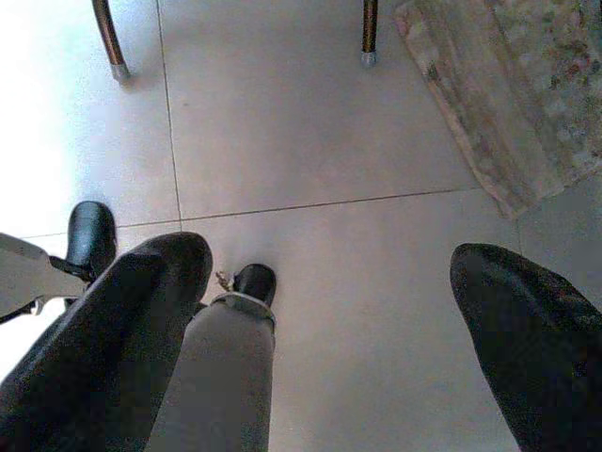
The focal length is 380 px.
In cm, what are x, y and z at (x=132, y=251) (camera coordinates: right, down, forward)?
(-3.5, 0.6, 7.8)

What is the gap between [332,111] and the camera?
614 millimetres

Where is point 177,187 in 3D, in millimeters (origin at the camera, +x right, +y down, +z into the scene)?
(-196, -53, 602)

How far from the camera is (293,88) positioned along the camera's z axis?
23.91 inches

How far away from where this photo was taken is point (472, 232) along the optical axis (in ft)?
2.10

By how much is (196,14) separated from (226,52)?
74mm

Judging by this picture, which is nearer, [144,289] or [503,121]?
[144,289]

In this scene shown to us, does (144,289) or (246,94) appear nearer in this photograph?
(144,289)

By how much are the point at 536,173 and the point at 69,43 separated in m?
0.78

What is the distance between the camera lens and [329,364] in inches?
24.69

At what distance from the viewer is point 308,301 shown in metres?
0.62

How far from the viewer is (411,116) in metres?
0.63

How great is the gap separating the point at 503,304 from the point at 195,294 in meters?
0.07

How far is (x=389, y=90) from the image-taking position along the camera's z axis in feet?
2.04

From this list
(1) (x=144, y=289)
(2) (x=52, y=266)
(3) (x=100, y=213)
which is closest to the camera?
(1) (x=144, y=289)

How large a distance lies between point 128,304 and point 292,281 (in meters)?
0.56

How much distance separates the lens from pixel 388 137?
2.049ft

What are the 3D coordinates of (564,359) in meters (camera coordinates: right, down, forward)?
(0.042, 0.022, 0.061)

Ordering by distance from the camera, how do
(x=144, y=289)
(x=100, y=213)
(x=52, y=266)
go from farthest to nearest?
(x=100, y=213) > (x=52, y=266) > (x=144, y=289)

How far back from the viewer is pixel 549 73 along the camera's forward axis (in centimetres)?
63.3

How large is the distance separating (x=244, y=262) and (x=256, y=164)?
0.519 ft

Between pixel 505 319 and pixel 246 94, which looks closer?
pixel 505 319

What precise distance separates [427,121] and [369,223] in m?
0.20
